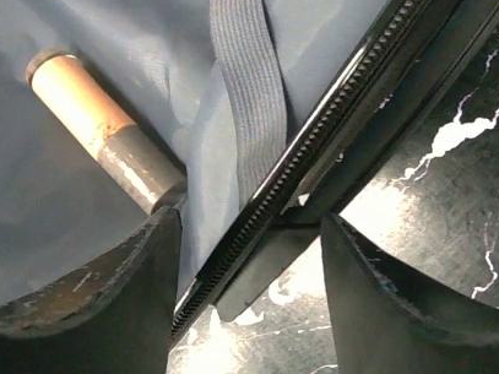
Suppose the photo is turned upside down. Does the elastic strap at (249, 48) end up nearer the top than the grey cap at (141, 169)?

no

Swinging the camera to the right, is the grey cap at (141, 169) lost from view later or earlier than the middle of the current shot?

earlier

If you edit the photo so the grey cap at (141, 169) and the elastic strap at (249, 48) trade places, would the grey cap at (141, 169) then be on the left or right of the elastic strap at (249, 48)?

right

